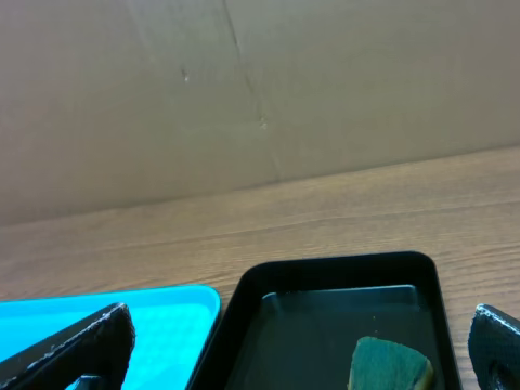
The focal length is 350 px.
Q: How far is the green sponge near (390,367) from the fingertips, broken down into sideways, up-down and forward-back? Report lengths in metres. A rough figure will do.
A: Expressed in the hand's own frame, the displacement to the green sponge near (390,367) is 0.06 m to the right, 0.14 m down and 0.10 m forward.
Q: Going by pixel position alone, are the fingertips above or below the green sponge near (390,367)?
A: In the picture, the fingertips are above the green sponge near (390,367).
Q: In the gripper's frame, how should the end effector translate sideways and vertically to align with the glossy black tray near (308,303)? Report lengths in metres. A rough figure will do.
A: The alignment correction needed for the glossy black tray near (308,303) in the end effector's frame is 0.01 m to the right and 0.18 m down.
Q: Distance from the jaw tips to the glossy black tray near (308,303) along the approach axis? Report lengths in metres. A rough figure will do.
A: Ignoring sideways offset, the glossy black tray near (308,303) is ahead of the fingertips along the gripper's axis by 0.21 m.
